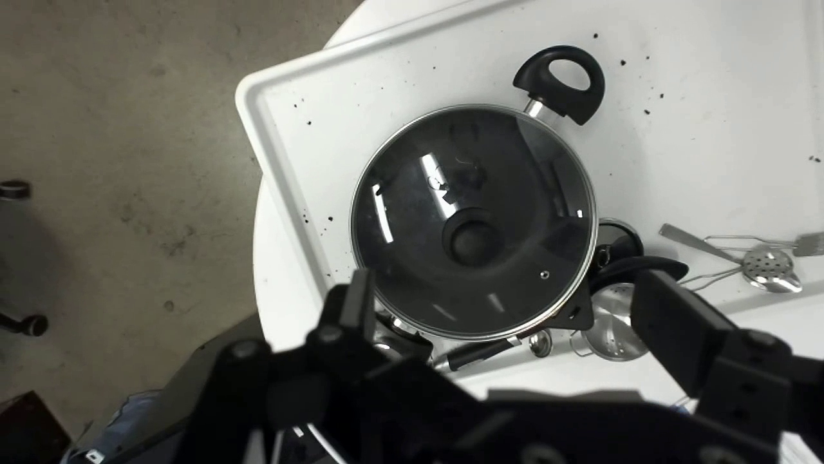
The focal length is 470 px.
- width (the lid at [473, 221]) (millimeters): 248
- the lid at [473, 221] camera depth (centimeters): 48.2
